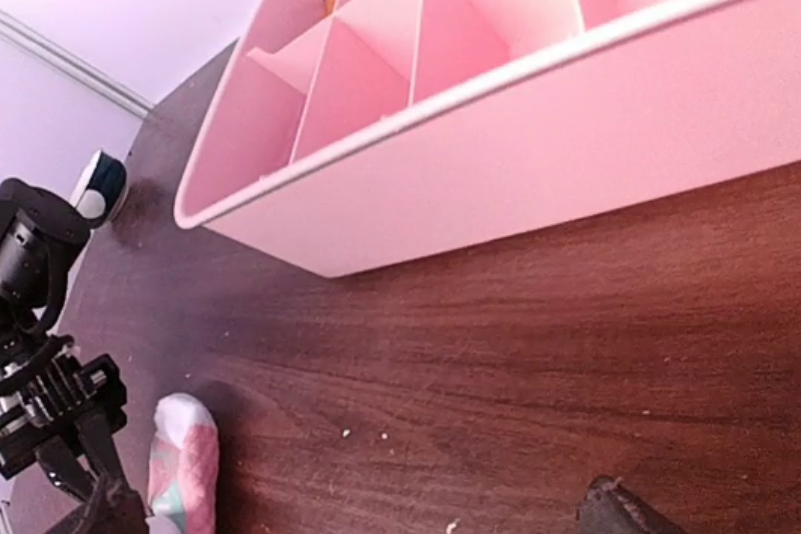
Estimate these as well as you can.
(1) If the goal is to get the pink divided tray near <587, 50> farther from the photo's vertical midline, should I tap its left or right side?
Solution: Left
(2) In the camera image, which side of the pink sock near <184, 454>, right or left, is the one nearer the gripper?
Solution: Right
